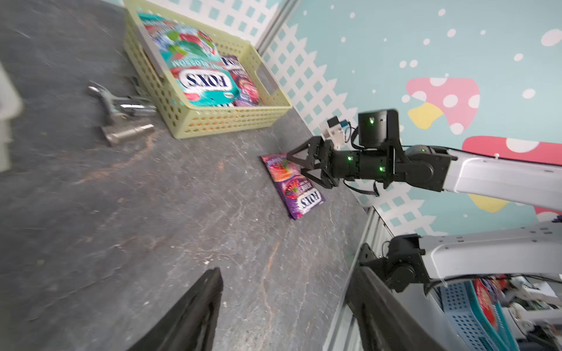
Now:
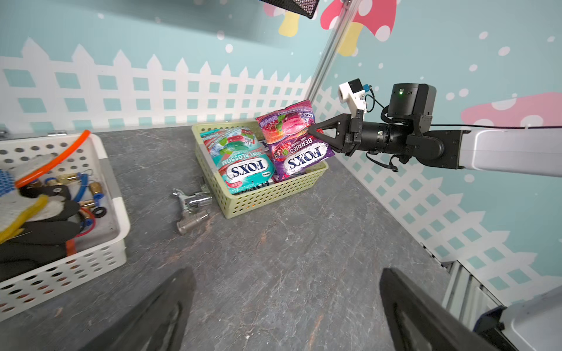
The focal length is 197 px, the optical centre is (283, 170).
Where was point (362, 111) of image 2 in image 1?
moved
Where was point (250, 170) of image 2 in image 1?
[211, 84]
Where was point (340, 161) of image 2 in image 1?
[296, 109]
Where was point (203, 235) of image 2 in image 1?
[144, 153]
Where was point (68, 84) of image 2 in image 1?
out of view
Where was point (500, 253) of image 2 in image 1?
[403, 200]
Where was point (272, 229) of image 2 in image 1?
[230, 160]
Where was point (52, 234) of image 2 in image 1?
out of view
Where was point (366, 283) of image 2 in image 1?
[314, 218]
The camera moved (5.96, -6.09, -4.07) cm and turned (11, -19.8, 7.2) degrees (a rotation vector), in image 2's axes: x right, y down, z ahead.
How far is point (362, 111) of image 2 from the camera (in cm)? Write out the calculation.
Match in image 1: it moved, so can't triangulate
Estimated depth: about 37.3 cm
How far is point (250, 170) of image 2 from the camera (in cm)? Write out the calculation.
Match in image 1: (211, 84)
Lens distortion: small, but non-square pixels can throw off triangulation
Estimated depth: about 42.5 cm
